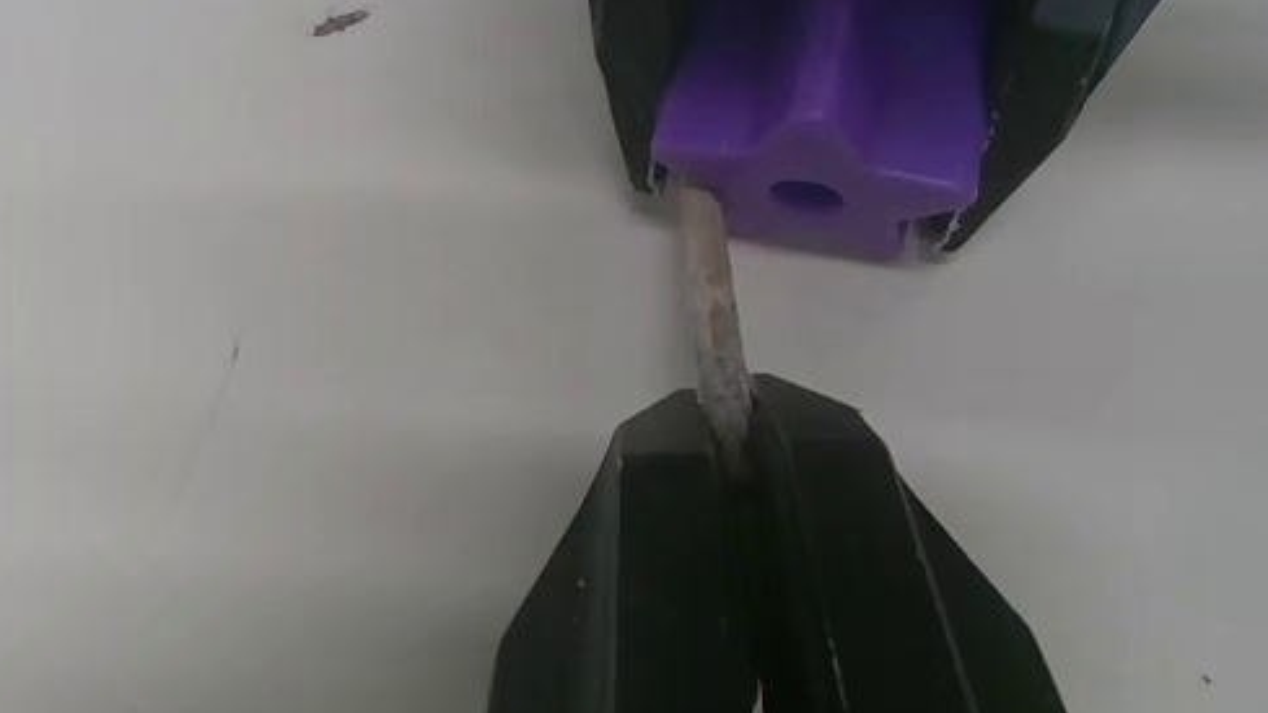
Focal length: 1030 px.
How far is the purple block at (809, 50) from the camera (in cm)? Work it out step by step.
True size ≈ 2.9 cm
Edge pixels: (693, 29), (983, 82)
Apparent size = sqrt((983 - 693)^2 + (82 - 29)^2) = 295 px
Depth = focal length * true size / apparent size = 1030 * 2.9 / 295 = 10.1 cm
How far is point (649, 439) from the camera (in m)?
0.083
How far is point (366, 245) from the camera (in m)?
0.122
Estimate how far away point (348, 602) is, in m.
0.109
